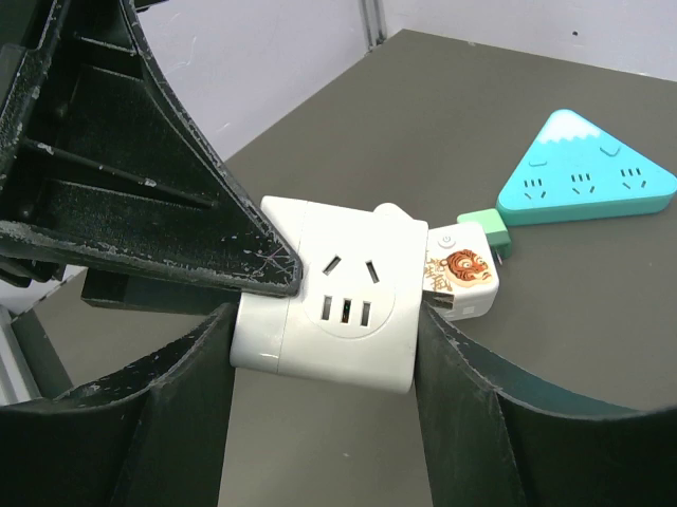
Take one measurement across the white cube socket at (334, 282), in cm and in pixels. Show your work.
Real span ≈ 5.6 cm
Edges: (319, 378), (346, 208)
Span in pixels = √((346 − 319)² + (378 − 208)²) = 172 px
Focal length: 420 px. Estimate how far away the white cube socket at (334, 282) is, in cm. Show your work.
Distance = focal length × real span / span in pixels = 420 × 5.6 / 172 = 13.7 cm
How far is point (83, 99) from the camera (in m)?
0.12
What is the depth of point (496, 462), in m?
0.07
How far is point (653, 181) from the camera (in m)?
0.37
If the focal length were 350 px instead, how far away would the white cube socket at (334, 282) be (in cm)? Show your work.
Distance = focal length × real span / span in pixels = 350 × 5.6 / 172 = 11.4 cm
